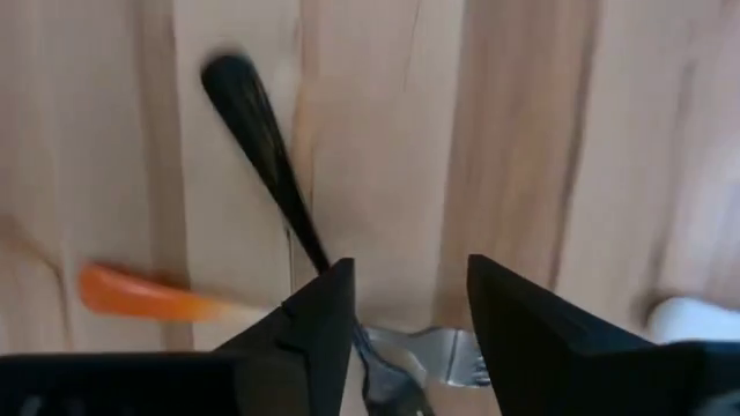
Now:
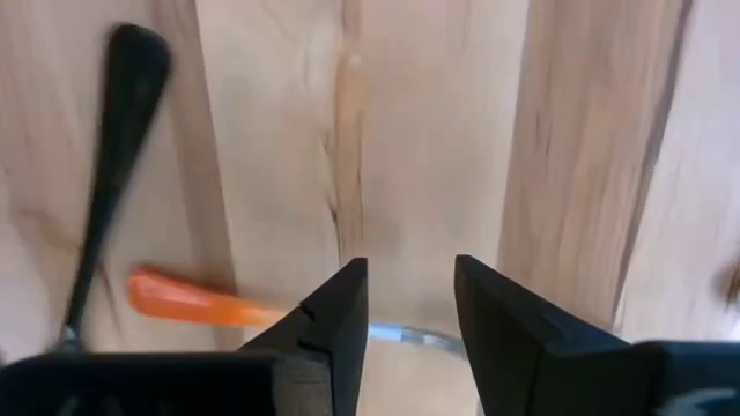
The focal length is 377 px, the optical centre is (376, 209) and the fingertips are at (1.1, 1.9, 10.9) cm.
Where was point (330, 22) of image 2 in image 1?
[291, 64]
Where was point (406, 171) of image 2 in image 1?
[357, 183]
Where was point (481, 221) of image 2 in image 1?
[425, 226]
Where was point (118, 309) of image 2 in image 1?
[69, 305]
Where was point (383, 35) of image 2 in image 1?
[337, 75]
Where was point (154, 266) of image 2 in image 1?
[108, 262]
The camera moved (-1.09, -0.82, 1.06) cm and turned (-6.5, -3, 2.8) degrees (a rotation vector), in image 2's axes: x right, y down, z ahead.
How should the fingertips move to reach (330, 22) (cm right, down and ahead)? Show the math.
Match in image 1: (291, 64)
Lens distortion: small
With the camera's turn undone = (291, 64) rotated by (6.5, 3, -2.8) degrees = (299, 19)
Disparity in x = 299 - 330 = -31 px
Pixels from centre = 299 - 376 = -77 px
Depth = (focal length × move right - pixels from centre × move ahead) / disparity = (377 × (-1.09) - (-77) × 1.06) / (-31) = (-410.93 - (-81.62)) / (-31) = -329.31 / (-31) = 10.6 cm
Right of the camera = (x - centre x) × depth / focal length = (330 - 376) × 10.6 / 377 = -1.3 cm
Down from the camera = (y - centre y) × depth / focal length = (22 - 209) × 10.6 / 377 = -5.3 cm
From the fingertips = (right, down, depth) - fingertips = (-1.3, -5.3, 10.6) - (1.1, 1.9, 10.9) = (-2.4, -7.2, -0.3) cm
If I closed now, would that point be between the fingertips? no
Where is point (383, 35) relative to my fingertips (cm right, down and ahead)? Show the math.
Match in image 1: (337, 75)
Lens distortion: small
With the camera's turn undone = (337, 75) rotated by (6.5, 3, -2.8) degrees = (348, 27)
Disparity in x = 348 - 383 = -35 px
Pixels from centre = 348 - 376 = -28 px
Depth = (focal length × move right - pixels from centre × move ahead) / disparity = (377 × (-1.09) - (-28) × 1.06) / (-35) = (-410.93 - (-29.68)) / (-35) = -381.25 / (-35) = 10.9 cm
Right of the camera = (x - centre x) × depth / focal length = (383 - 376) × 10.9 / 377 = 0.2 cm
Down from the camera = (y - centre y) × depth / focal length = (35 - 209) × 10.9 / 377 = -5.0 cm
From the fingertips = (right, down, depth) - fingertips = (0.2, -5.0, 10.9) - (1.1, 1.9, 10.9) = (-0.9, -6.9, 0.0) cm
If I closed now, would that point be between the fingertips? no
